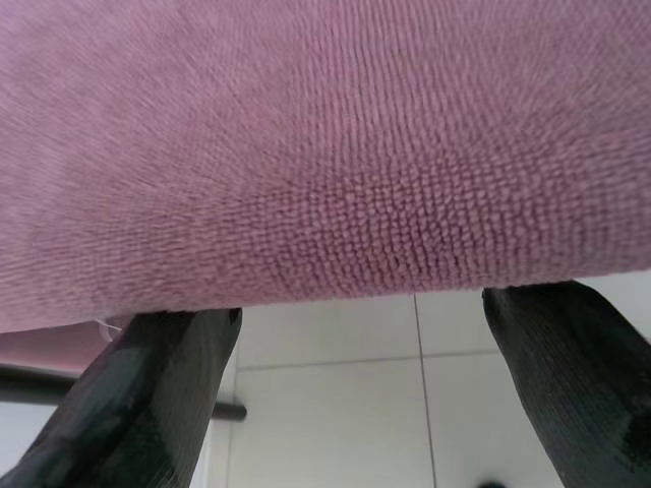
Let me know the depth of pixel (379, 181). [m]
0.064 m
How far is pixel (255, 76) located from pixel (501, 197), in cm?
5.3 cm
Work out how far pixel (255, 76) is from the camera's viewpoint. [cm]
8.2 cm
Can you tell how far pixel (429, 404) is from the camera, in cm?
72.0 cm
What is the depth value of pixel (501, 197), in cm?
6.1 cm
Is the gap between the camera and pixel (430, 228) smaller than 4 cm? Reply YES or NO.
NO
